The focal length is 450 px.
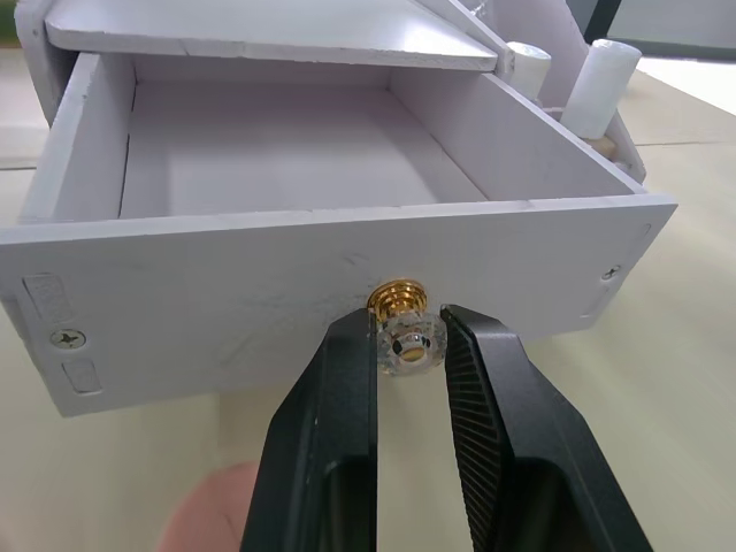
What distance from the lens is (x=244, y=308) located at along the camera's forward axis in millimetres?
94

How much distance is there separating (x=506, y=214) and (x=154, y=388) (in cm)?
8.8

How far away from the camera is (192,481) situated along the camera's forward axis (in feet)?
0.493

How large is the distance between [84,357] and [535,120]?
145mm

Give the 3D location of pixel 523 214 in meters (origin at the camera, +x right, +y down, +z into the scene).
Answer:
(0.034, -0.013, 0.101)

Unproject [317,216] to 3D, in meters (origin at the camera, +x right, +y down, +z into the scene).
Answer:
(-0.010, -0.011, 0.087)

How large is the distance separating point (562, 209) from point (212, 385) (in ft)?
0.301

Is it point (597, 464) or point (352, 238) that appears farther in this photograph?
point (352, 238)

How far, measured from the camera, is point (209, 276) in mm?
87

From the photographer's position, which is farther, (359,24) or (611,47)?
(611,47)

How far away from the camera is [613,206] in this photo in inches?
4.30

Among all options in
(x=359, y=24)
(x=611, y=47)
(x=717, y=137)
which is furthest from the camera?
(x=717, y=137)

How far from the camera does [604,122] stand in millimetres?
251

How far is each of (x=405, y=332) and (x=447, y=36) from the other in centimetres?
14.1

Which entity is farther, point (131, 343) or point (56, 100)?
point (56, 100)

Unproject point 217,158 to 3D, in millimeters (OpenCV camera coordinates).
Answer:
(-59, -45, 175)

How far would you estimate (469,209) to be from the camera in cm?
9.7

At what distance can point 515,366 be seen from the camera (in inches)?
2.75

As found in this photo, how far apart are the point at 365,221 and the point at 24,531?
14.3 centimetres

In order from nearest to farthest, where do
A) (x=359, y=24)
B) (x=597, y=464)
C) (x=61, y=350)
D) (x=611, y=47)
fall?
(x=597, y=464)
(x=61, y=350)
(x=359, y=24)
(x=611, y=47)

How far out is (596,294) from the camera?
13.4 centimetres

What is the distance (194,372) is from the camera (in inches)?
4.06
